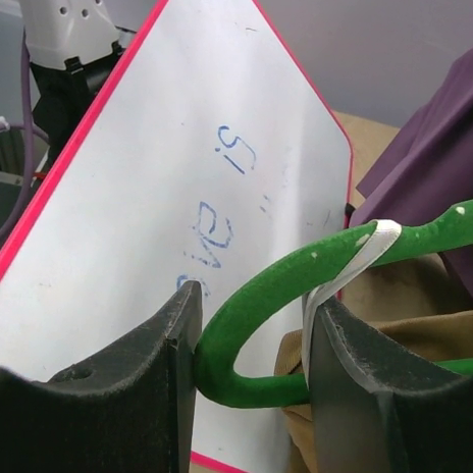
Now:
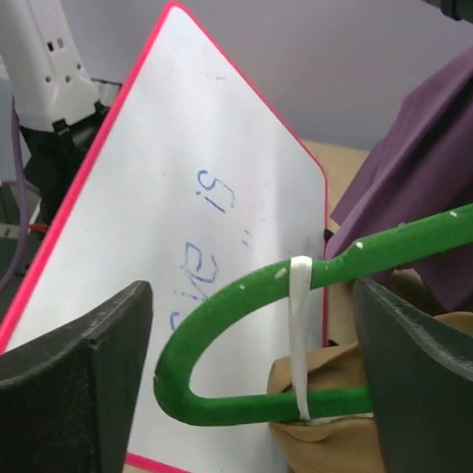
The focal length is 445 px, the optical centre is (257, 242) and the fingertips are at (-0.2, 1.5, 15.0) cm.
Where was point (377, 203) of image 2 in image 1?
[412, 175]
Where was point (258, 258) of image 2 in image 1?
[276, 226]
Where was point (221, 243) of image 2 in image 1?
[238, 206]
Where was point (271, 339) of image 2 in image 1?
[284, 315]
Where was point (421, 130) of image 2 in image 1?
[472, 95]
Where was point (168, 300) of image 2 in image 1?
[176, 262]
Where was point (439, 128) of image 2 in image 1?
out of view
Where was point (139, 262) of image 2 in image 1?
[147, 219]
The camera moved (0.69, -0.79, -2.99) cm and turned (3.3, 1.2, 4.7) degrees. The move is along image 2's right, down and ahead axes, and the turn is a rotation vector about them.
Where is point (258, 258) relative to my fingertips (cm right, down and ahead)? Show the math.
Same point in image 1: (276, 226)
Lens distortion: small
Corrected for the turn = (276, 226) rotated by (-3.3, -1.2, -4.7) degrees = (266, 250)
Shift in x = 266 - 258 = 8 px, too small to triangulate
Depth by eye ≈ 41.9 cm
Right of the camera = (x - centre x) × depth / focal length = (258 - 257) × 41.9 / 445 = 0.1 cm
Down from the camera = (y - centre y) × depth / focal length = (258 - 242) × 41.9 / 445 = 1.5 cm
Offset = (right, down, depth) - fingertips = (0.1, 1.5, 41.9) - (-0.2, 1.5, 15.0) = (0.3, 0.0, 26.9) cm
Would the fingertips close on that exact spot? no
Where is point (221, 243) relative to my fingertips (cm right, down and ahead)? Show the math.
Same point in image 1: (238, 206)
Lens distortion: small
Corrected for the turn = (238, 206) rotated by (-3.3, -1.2, -4.7) degrees = (227, 234)
Shift in y = 234 - 243 = -9 px, too small to triangulate
Depth by eye ≈ 38.3 cm
Right of the camera = (x - centre x) × depth / focal length = (221 - 257) × 38.3 / 445 = -3.1 cm
Down from the camera = (y - centre y) × depth / focal length = (243 - 242) × 38.3 / 445 = 0.1 cm
Offset = (right, down, depth) - fingertips = (-3.1, 0.1, 38.3) - (-0.2, 1.5, 15.0) = (-2.9, -1.4, 23.3) cm
Would the fingertips close on that exact spot? no
